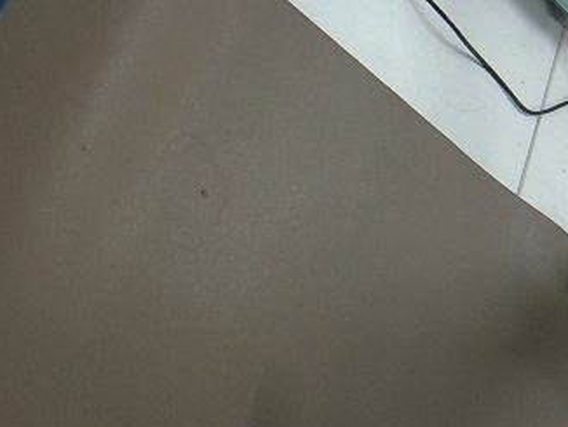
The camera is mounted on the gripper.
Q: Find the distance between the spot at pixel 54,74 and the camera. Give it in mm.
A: About 324 mm.
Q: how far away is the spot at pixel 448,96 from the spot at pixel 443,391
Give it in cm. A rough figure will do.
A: approx 27 cm
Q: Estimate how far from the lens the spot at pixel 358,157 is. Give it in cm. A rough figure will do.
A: Estimated at 42 cm.
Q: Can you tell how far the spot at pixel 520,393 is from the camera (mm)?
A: 459 mm.
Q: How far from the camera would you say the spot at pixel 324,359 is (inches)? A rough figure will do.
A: The camera is 15 in from the spot at pixel 324,359.
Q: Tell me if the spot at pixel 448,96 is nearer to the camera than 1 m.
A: yes
